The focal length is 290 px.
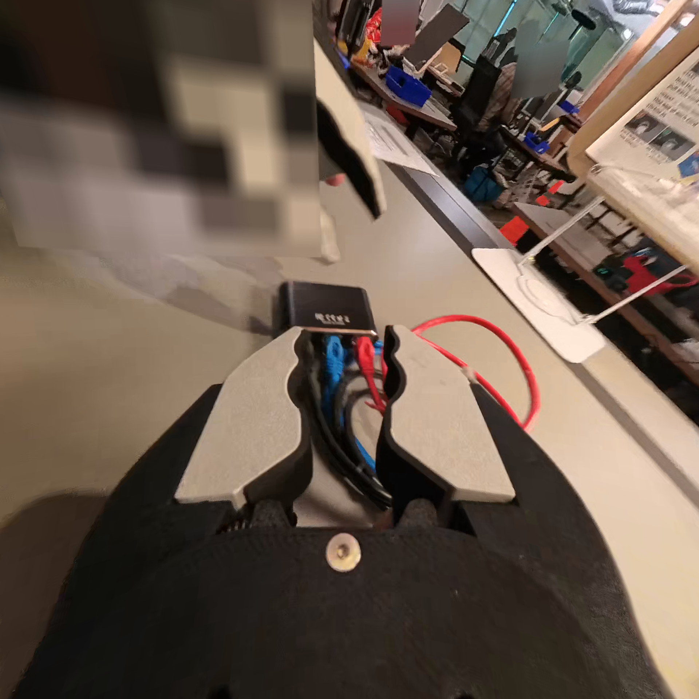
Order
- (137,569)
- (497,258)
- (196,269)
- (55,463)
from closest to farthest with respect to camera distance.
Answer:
(137,569), (55,463), (196,269), (497,258)

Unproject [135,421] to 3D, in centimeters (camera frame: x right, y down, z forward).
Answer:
(-11.7, 3.9, 16.0)

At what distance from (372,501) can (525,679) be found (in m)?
0.155

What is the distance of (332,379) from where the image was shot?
0.675 ft

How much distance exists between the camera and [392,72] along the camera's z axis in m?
2.060

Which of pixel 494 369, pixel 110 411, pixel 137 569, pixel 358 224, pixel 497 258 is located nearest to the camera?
pixel 137 569

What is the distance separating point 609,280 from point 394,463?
1.739 metres

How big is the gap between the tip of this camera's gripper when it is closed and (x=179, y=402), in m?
0.111

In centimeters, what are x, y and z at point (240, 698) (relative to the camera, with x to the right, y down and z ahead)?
(-1.4, 4.3, 3.6)

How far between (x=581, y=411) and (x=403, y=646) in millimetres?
404

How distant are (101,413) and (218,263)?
141 mm

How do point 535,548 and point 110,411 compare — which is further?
point 110,411

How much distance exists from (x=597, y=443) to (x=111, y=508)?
417 mm

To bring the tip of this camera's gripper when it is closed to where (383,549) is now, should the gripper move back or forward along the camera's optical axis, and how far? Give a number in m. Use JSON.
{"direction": "back", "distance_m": 0.094}

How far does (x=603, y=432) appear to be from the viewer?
33.6cm

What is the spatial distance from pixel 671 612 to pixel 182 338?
0.423m

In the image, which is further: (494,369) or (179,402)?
(494,369)

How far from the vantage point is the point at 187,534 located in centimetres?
5.6

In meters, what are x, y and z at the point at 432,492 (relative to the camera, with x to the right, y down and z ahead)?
(0.018, 0.032, 0.064)

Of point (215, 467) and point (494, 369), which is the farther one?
point (494, 369)

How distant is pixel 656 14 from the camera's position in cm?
448.2

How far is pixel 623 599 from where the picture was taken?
4.8 cm

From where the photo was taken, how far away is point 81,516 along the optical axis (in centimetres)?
13.1

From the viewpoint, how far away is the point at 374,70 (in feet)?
7.224

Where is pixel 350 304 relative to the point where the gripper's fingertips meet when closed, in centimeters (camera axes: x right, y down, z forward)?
(0.2, -2.8, 9.6)

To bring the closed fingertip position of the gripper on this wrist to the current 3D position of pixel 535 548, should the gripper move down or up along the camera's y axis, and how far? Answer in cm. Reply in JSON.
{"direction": "down", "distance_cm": 4.5}

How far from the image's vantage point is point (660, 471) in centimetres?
33.7
